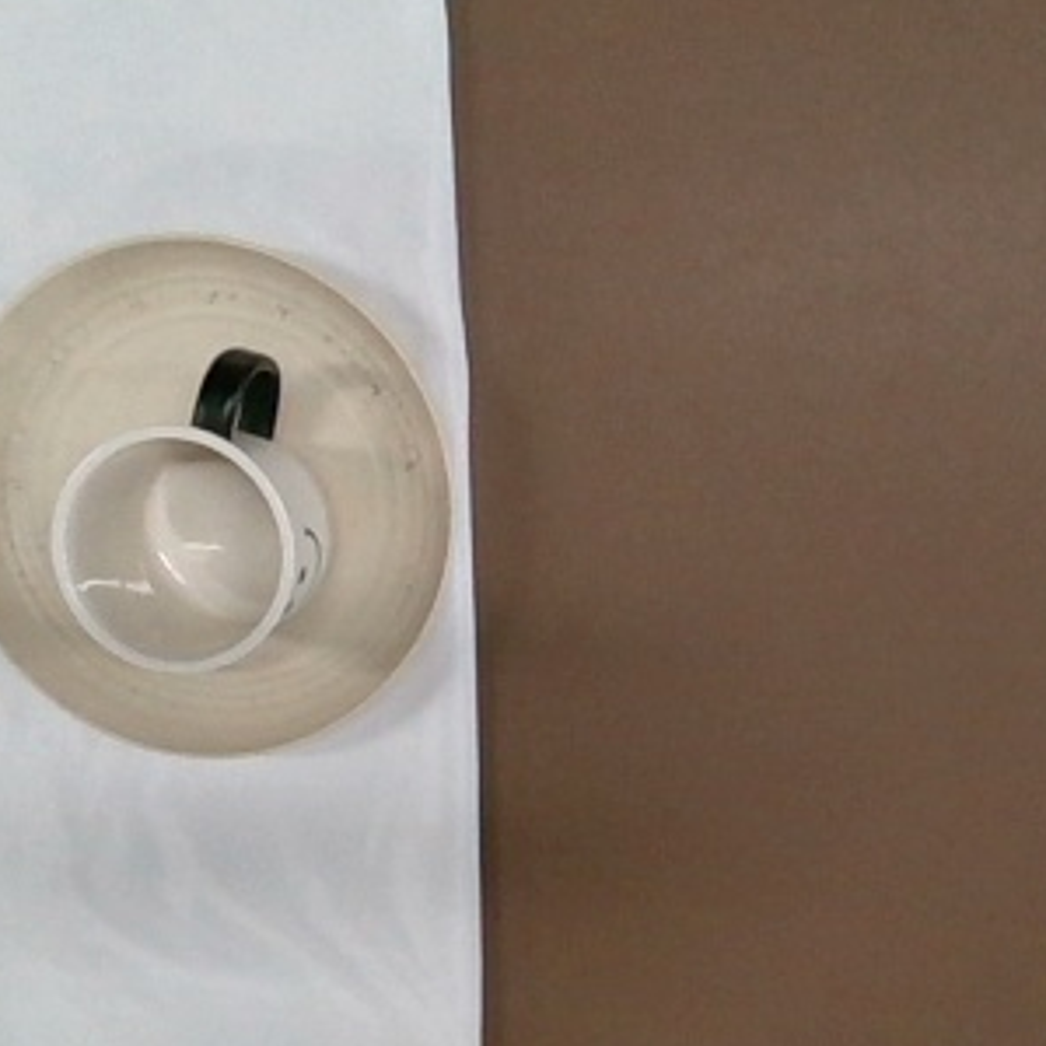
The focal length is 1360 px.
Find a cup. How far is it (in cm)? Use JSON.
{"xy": [183, 529], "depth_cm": 60.9}
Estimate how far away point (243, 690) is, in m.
0.62
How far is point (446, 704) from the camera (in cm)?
62.8
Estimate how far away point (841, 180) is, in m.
0.58
